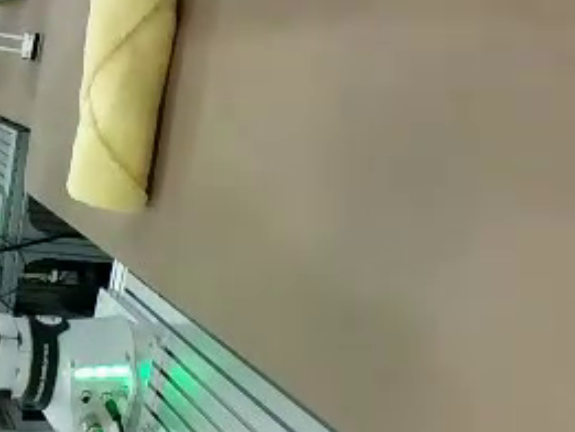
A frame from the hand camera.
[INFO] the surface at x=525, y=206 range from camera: 14 in
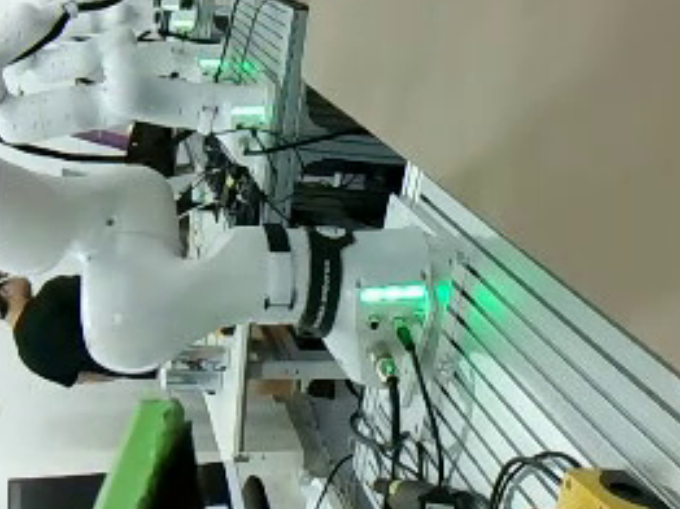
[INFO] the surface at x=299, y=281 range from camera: 41 in
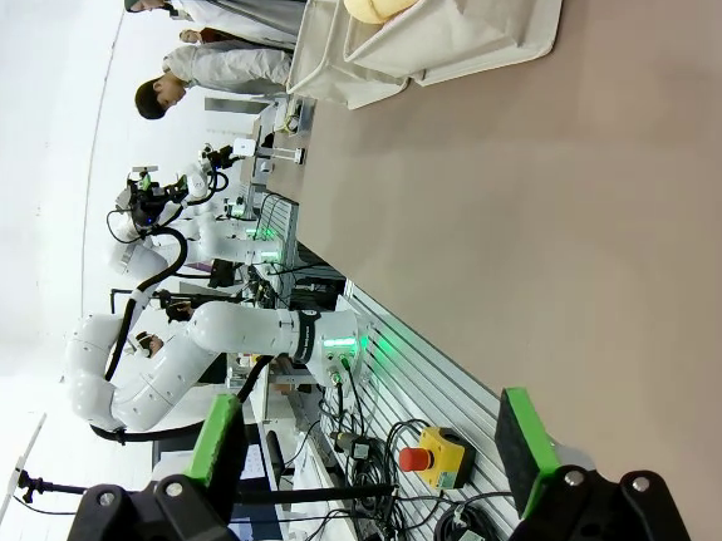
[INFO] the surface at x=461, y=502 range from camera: 24 in
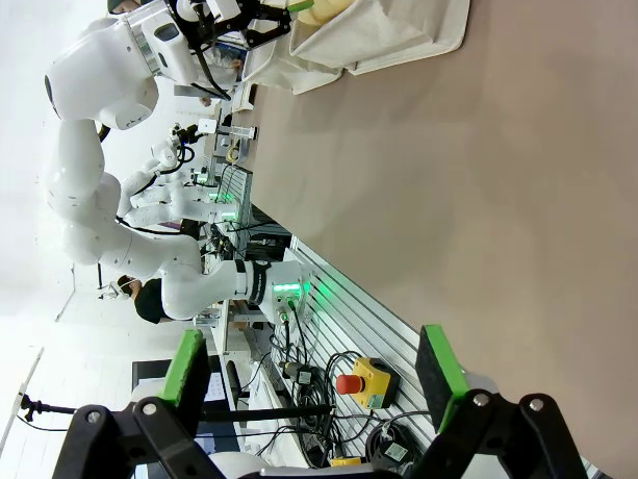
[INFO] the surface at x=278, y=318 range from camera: 42 in
